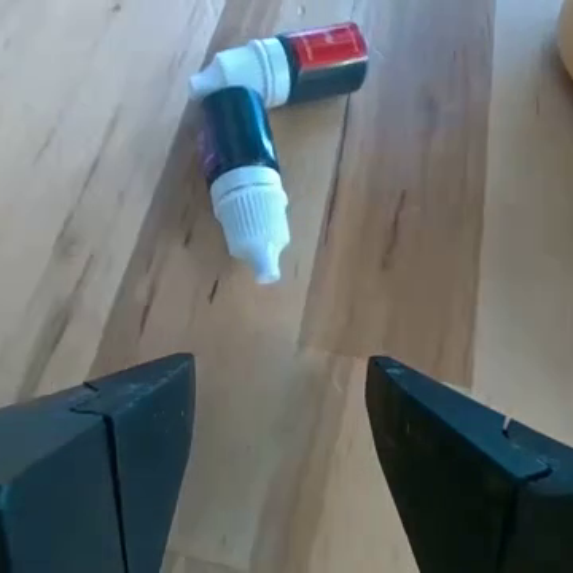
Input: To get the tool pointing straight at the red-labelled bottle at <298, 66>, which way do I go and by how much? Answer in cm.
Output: Right by 0.5 cm and up by 6.3 cm.
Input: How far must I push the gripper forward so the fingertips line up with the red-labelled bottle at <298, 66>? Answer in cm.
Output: About 5.2 cm.
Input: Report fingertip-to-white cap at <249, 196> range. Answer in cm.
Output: About 4.1 cm.
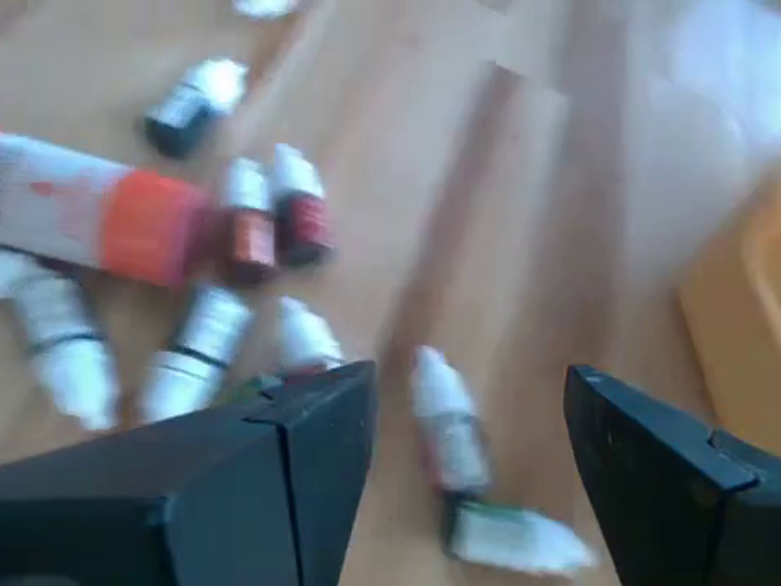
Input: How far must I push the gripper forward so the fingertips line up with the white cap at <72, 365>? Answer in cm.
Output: About 3.6 cm.
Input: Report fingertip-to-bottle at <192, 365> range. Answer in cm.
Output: About 9.4 cm.
